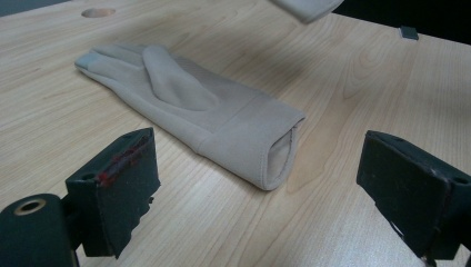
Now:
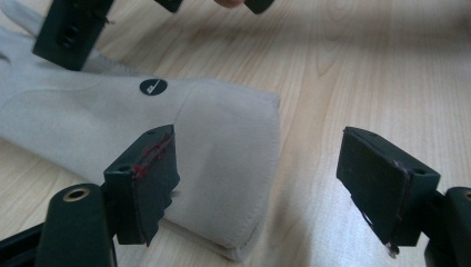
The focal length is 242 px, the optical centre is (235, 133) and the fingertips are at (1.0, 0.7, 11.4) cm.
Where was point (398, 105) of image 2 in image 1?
[405, 128]
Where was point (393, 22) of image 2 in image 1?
[412, 77]
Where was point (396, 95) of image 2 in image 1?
[404, 122]
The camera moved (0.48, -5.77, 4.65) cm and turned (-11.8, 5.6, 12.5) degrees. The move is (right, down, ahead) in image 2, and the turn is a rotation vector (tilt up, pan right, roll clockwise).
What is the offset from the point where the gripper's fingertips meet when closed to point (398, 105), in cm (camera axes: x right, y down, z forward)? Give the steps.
Same point in image 1: (405, 128)
Lens distortion: small
With the camera's turn undone = (405, 128) rotated by (11.8, -5.6, -12.5) degrees = (368, 45)
Disparity in y = 45 - 105 = -60 px
Pixels from centre = 45 - 133 = -88 px
Depth = (focal length * move down - pixels from centre * move ahead) / disparity = (242 * (-5.77) - (-88) * 4.65) / (-60) = (-1396.34 - (-409.2)) / (-60) = -987.14 / (-60) = 16.5 cm
Right of the camera = (x - centre x) * depth / focal length = (398 - 235) * 16.5 / 242 = 11.1 cm
Down from the camera = (y - centre y) * depth / focal length = (105 - 133) * 16.5 / 242 = -1.9 cm
Offset = (right, down, depth) - fingertips = (11.1, -1.9, 16.5) - (1.0, 0.7, 11.4) = (10.1, -2.6, 5.1) cm
Between the fingers? no
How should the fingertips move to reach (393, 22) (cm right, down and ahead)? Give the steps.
Same point in image 1: (412, 77)
Lens distortion: small
With the camera's turn undone = (412, 77) rotated by (11.8, -5.6, -12.5) degrees = (370, -10)
Disparity in y = -10 - 22 = -32 px
Pixels from centre = -10 - 133 = -143 px
Depth = (focal length * move down - pixels from centre * move ahead) / disparity = (242 * (-5.77) - (-143) * 4.65) / (-32) = (-1396.34 - (-664.95)) / (-32) = -731.39 / (-32) = 22.9 cm
Right of the camera ~ 15.1 cm
Down from the camera ~ -10.7 cm
Offset = (right, down, depth) - fingertips = (15.1, -10.7, 22.9) - (1.0, 0.7, 11.4) = (14.1, -11.4, 11.5) cm
Between the fingers? no
